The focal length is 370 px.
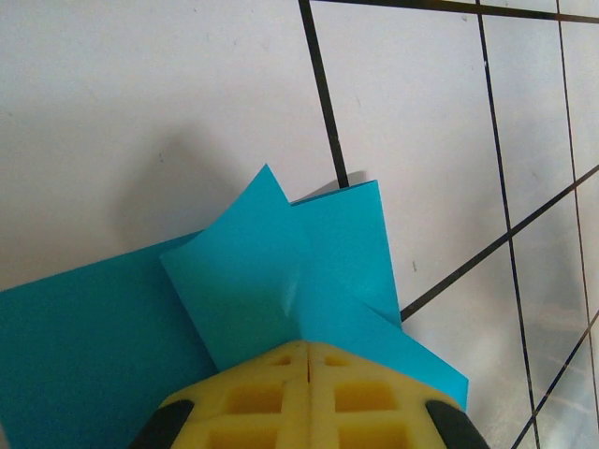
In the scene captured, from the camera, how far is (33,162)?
0.202ft

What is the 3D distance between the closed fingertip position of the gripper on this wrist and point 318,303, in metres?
0.015

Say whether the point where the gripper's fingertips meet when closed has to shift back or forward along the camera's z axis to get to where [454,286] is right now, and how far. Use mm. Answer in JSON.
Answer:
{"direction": "forward", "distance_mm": 50}

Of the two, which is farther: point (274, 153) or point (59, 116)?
point (274, 153)

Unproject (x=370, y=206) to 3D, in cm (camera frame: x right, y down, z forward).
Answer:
(2.1, -0.6, 10.8)

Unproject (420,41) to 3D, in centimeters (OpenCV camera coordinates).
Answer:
(4.3, -6.5, 13.0)

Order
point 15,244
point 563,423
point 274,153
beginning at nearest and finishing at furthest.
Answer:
point 15,244
point 274,153
point 563,423

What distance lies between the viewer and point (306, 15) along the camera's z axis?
9.8 centimetres

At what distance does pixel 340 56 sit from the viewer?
0.105 meters

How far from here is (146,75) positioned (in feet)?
0.239

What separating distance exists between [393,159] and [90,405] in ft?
0.337

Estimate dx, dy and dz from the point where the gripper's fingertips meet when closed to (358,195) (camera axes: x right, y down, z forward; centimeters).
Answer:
(1.6, -4.3, 1.2)

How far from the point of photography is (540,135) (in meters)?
0.197

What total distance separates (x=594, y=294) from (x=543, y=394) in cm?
10.6

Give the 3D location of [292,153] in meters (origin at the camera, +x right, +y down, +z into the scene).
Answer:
(-0.001, -0.019, 0.095)

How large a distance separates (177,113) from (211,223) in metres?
0.024

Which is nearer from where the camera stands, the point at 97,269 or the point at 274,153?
the point at 97,269

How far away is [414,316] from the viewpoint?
12.7cm

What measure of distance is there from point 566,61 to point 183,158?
252mm

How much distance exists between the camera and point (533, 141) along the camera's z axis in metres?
0.191

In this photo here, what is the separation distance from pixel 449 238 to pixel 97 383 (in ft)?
0.403

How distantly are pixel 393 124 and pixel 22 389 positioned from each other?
114 mm

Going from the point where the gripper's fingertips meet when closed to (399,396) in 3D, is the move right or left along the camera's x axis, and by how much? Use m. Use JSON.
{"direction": "right", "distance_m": 0.017}

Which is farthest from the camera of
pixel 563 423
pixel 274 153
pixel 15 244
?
pixel 563 423

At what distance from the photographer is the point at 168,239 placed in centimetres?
7.6

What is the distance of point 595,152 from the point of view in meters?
0.261
